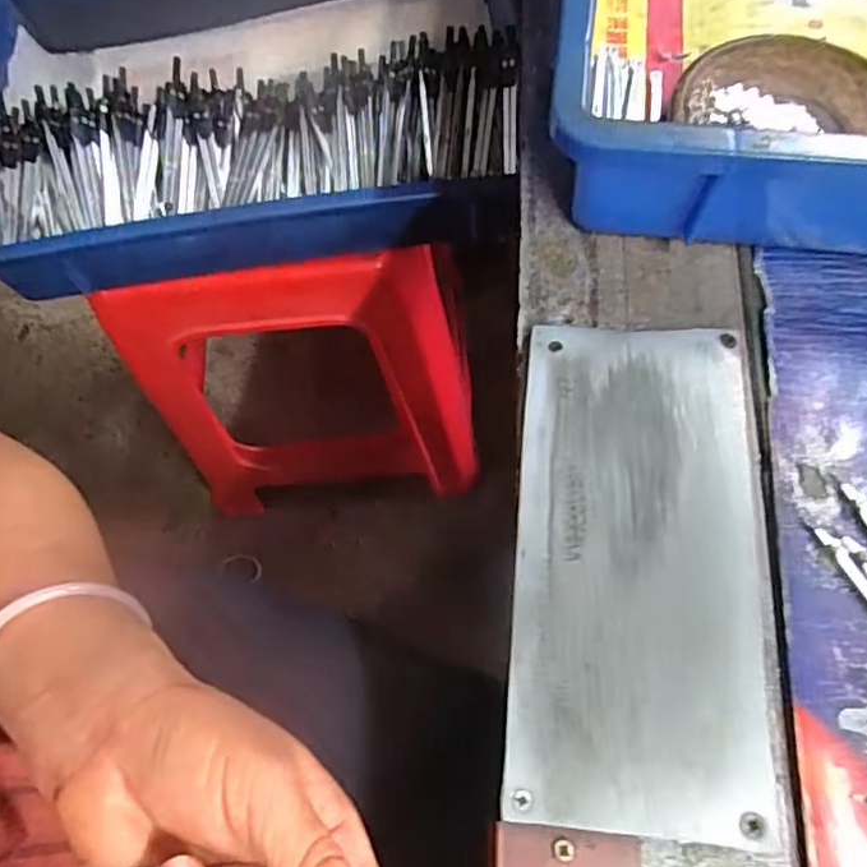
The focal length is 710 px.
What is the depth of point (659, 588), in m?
0.279
